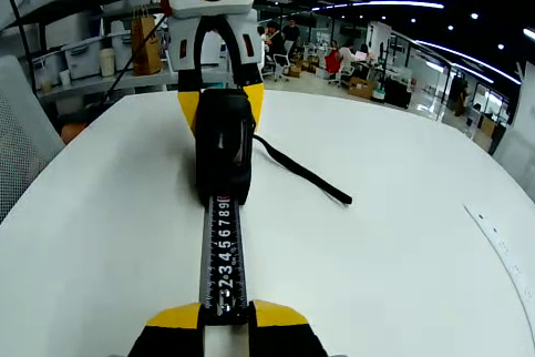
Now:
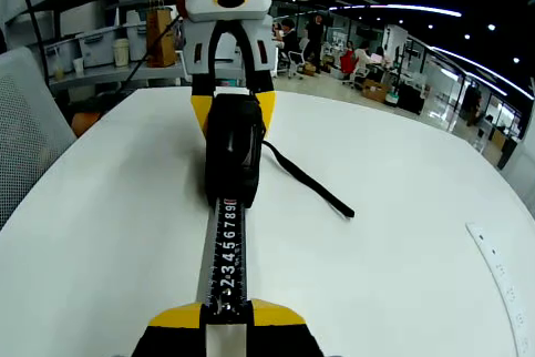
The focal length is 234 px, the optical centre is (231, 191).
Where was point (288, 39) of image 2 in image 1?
[273, 42]
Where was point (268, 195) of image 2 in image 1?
[262, 190]
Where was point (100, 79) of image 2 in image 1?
[87, 89]
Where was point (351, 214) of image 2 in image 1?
[349, 201]
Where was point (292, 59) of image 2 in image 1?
[278, 61]
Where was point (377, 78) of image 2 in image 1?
[362, 75]
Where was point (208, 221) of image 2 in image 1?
[203, 220]
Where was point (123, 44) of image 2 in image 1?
[109, 54]
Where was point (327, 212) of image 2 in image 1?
[324, 203]
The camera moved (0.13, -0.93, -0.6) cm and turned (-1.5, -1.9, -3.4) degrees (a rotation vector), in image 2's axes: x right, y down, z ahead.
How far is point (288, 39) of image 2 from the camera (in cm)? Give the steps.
Match in image 1: (273, 42)
Lens distortion: too large to triangulate
Depth: about 383.0 cm
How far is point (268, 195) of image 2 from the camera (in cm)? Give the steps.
Match in image 1: (262, 190)
Lens distortion: small
With the camera's turn undone = (262, 190) rotated by (1.5, 1.9, 3.4) degrees = (270, 186)
Shift in y = 186 - 195 = -9 px, too small to triangulate
Depth: about 23.4 cm
